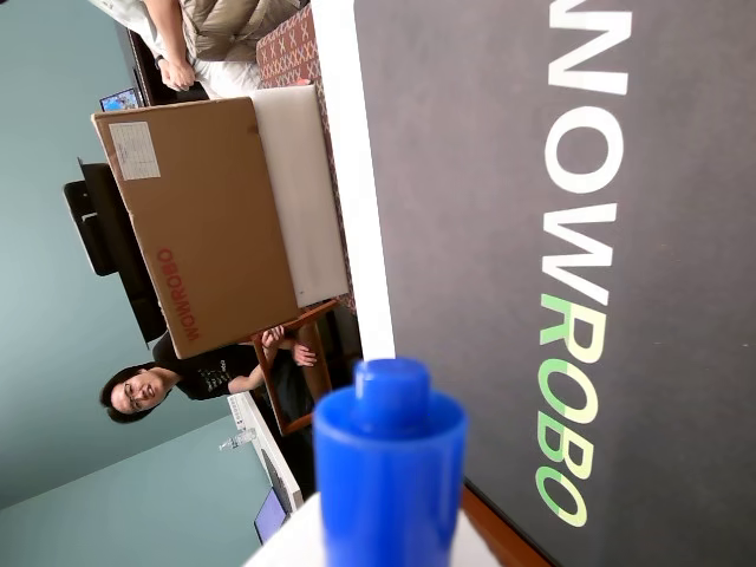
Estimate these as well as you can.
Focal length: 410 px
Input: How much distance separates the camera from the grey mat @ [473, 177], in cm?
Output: ~25.6 cm.
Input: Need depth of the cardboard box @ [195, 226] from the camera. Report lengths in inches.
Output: ~26.1 in.
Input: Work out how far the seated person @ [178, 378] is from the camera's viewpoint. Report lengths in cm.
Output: ~192.2 cm.
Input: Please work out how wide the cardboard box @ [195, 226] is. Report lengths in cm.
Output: ~22.0 cm.
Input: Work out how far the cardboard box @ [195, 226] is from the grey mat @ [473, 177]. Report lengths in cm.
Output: ~53.9 cm.
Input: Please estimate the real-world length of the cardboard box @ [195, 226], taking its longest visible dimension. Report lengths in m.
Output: ~0.391 m.
